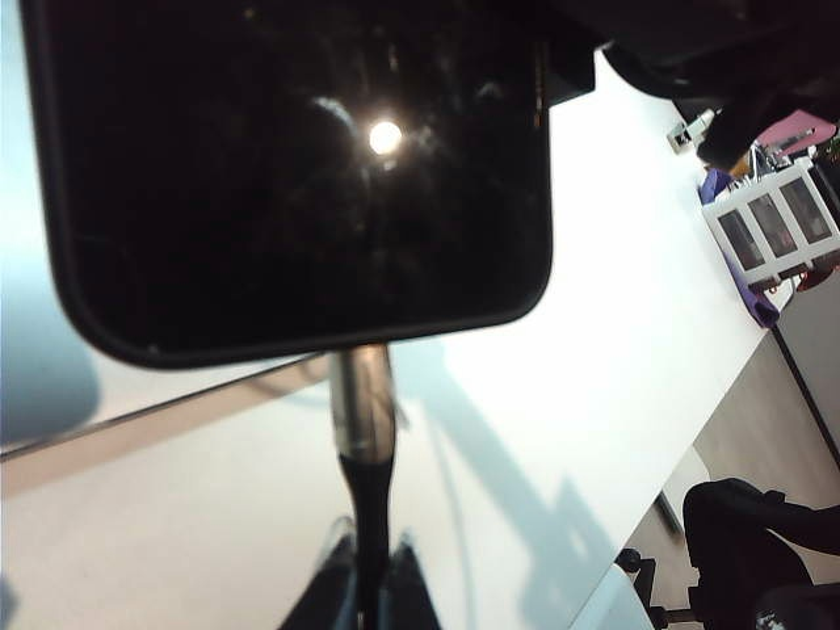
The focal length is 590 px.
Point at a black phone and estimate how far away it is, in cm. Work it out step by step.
Location: (278, 177)
Edges: (42, 183), (547, 183)
Size in pixels = 547 − 42 = 505 px
Physical size ≈ 7.9 cm
Distance from the camera = focal length × physical size ÷ size in pixels = 590 × 7.9 ÷ 505 = 9.2 cm
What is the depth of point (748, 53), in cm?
13.4
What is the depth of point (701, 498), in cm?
143.1
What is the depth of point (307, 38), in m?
0.085
